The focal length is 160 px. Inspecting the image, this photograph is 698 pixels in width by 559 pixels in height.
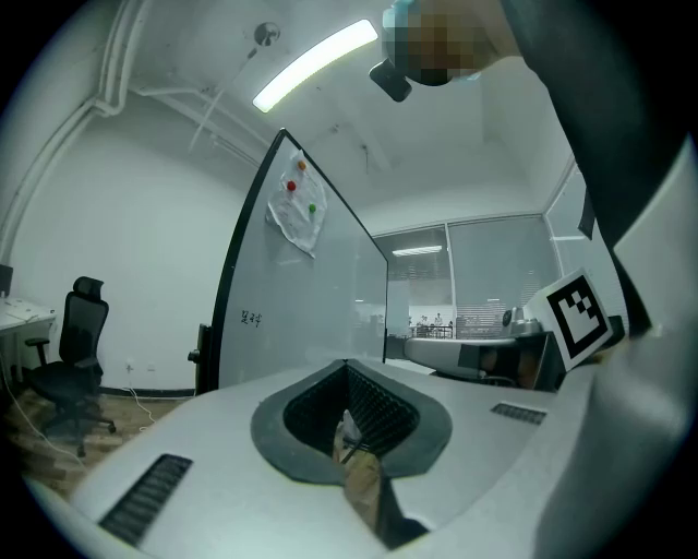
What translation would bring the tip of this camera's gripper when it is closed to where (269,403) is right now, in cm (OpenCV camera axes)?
(-4.0, -0.2, -5.5)

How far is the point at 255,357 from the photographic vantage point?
30.2cm

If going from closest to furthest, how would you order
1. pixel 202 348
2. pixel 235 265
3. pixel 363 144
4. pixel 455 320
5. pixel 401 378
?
pixel 401 378, pixel 202 348, pixel 235 265, pixel 455 320, pixel 363 144

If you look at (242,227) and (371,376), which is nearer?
(371,376)

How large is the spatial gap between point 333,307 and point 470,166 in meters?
2.745

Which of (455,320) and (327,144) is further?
(327,144)

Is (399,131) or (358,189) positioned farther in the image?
(358,189)

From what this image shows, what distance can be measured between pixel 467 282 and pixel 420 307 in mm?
581

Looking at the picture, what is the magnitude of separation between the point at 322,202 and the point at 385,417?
1.916 feet

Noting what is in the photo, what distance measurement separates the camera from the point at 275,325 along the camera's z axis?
0.357 m

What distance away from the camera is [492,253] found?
144.8 cm

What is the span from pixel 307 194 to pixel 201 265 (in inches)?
66.57

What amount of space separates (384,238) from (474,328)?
4.956ft

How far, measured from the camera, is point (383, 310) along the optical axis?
1.198 metres

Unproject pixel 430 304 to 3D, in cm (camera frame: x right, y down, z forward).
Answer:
(91.1, 26.8, 167.9)

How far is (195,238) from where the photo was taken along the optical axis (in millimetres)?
1334

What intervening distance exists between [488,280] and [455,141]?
193.6cm

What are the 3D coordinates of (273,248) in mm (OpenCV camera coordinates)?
(-170, -72, 358)

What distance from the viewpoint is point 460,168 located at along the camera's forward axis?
5.924 feet

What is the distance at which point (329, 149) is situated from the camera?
2040 millimetres

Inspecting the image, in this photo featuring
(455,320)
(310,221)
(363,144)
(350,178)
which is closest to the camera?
(310,221)

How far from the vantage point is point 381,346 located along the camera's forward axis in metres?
1.129

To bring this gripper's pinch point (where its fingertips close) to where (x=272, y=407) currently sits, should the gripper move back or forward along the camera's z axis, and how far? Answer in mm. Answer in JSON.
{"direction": "back", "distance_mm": 58}

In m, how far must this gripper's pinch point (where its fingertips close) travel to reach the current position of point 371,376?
0.029

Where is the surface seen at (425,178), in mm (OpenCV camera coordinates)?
(1145, -1472, 2038)

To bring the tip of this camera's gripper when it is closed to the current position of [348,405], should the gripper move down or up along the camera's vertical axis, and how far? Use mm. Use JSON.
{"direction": "down", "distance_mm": 30}

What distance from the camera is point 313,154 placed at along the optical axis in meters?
2.126
